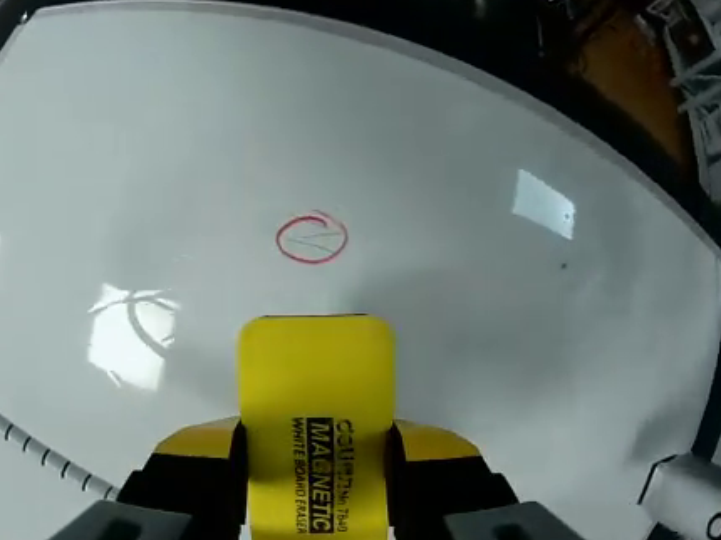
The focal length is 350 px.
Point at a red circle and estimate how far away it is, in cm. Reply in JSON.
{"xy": [314, 240], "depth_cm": 19.7}
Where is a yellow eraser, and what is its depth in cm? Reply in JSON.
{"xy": [314, 430], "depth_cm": 9.5}
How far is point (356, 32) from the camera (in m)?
0.209
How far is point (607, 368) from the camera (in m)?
0.196
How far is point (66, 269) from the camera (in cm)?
19.2
